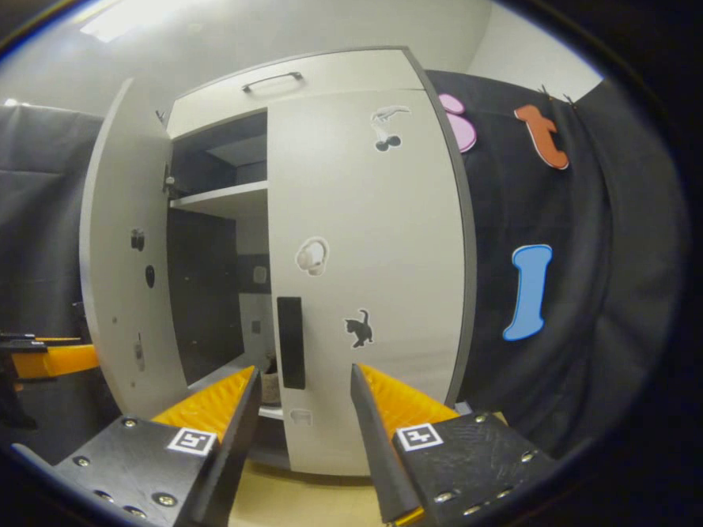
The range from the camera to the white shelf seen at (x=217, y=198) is 40.3cm.
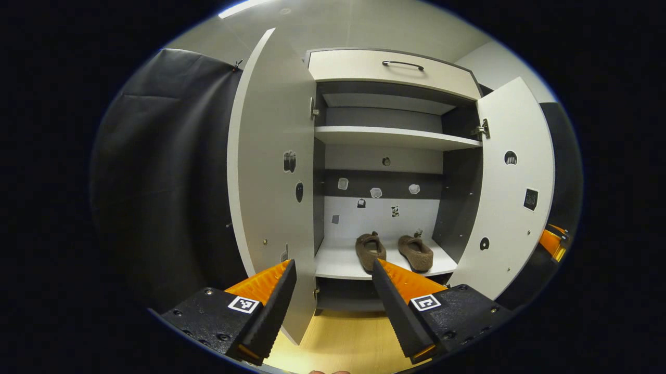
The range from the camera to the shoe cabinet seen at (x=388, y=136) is 40.2cm.
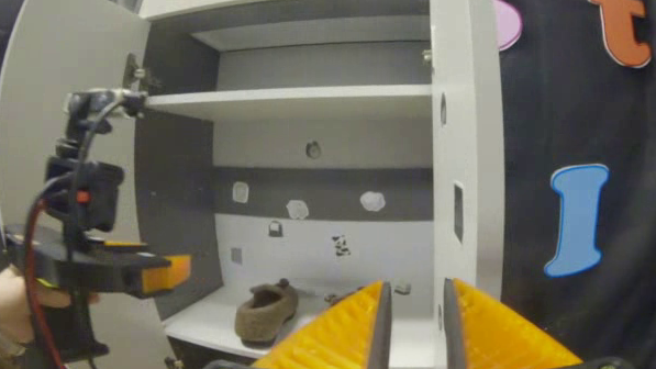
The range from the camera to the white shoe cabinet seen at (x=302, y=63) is 72.5cm.
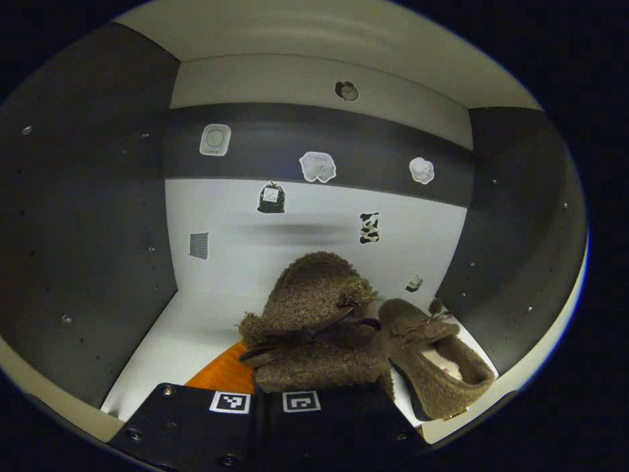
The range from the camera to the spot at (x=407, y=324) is 20.9cm.
